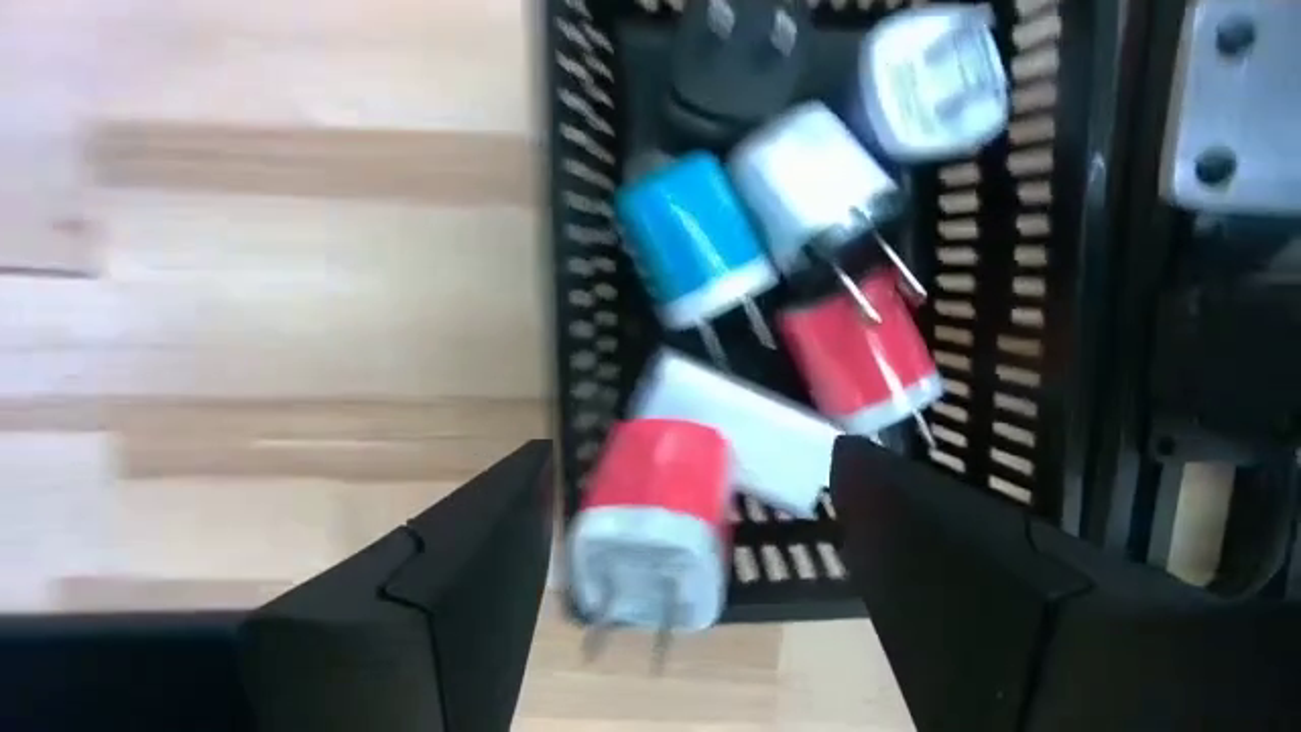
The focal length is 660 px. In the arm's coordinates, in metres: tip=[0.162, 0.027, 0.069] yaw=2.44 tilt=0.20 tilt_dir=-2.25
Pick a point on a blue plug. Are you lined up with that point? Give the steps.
Blue plug: pixel (692, 232)
Spot straight below the gripper: (697, 432)
Gap right in the image ~ 0.000 m
Gap up in the image ~ 0.040 m
Image right, in the arm's axes = (cos(yaw), sin(yaw)) = (cos(2.44), sin(2.44)) = (-0.764, 0.645)
Image up, in the arm's axes = (-sin(yaw), cos(yaw)) = (-0.645, -0.764)
Move = gap right * image right + gap up * image up = 0.000 * (-0.764, 0.645) + 0.040 * (-0.645, -0.764) = (-0.026, -0.031) m
New position = tip + move = (0.162, 0.027) + (-0.026, -0.031) = (0.136, -0.004) m
Length of the move = sqrt((-0.026)**2 + (-0.031)**2) = 0.040 m
Lined up (within 0.02 m)? 0.040 >= 0.02, so no
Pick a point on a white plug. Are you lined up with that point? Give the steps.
White plug: pixel (816, 173)
Spot straight below the gripper: (697, 432)
Gap right in the image ~ 0.027 m
Gap up in the image ~ 0.054 m
Image right, in the arm's axes = (cos(yaw), sin(yaw)) = (cos(2.44), sin(2.44)) = (-0.764, 0.645)
Image up, in the arm's axes = (-sin(yaw), cos(yaw)) = (-0.645, -0.764)
Move = gap right * image right + gap up * image up = 0.027 * (-0.764, 0.645) + 0.054 * (-0.645, -0.764) = (-0.055, -0.024) m
New position = tip + move = (0.162, 0.027) + (-0.055, -0.024) = (0.107, 0.003) m
Length of the move = sqrt((-0.055)**2 + (-0.024)**2) = 0.060 m
Lined up (within 0.02 m)? 0.060 >= 0.02, so no
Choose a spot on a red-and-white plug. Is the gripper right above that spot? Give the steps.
Red-and-white plug: pixel (661, 507)
Spot straight below the gripper: (697, 432)
Gap right in the image ~ -0.008 m
Gap up in the image ~ -0.009 m
Image right, in the arm's axes = (cos(yaw), sin(yaw)) = (cos(2.44), sin(2.44)) = (-0.764, 0.645)
Image up, in the arm's axes = (-sin(yaw), cos(yaw)) = (-0.645, -0.764)
Move = gap right * image right + gap up * image up = -0.008 * (-0.764, 0.645) + (-0.009) * (-0.645, -0.764) = (0.012, 0.002) m
New position = tip + move = (0.162, 0.027) + (0.012, 0.002) = (0.174, 0.029) m
Length of the move = sqrt(0.012**2 + 0.002**2) = 0.012 m
Lined up (within 0.02 m)? 0.012 < 0.02, so yes
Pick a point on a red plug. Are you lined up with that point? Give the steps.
Red plug: pixel (864, 356)
Spot straight below the gripper: (697, 432)
Gap right in the image ~ 0.042 m
Gap up in the image ~ 0.012 m
Image right, in the arm's axes = (cos(yaw), sin(yaw)) = (cos(2.44), sin(2.44)) = (-0.764, 0.645)
Image up, in the arm's axes = (-sin(yaw), cos(yaw)) = (-0.645, -0.764)
Move = gap right * image right + gap up * image up = 0.042 * (-0.764, 0.645) + 0.012 * (-0.645, -0.764) = (-0.040, 0.018) m
New position = tip + move = (0.162, 0.027) + (-0.040, 0.018) = (0.122, 0.045) m
Length of the move = sqrt((-0.040)**2 + 0.018**2) = 0.044 m
Lined up (within 0.02 m)? 0.044 >= 0.02, so no
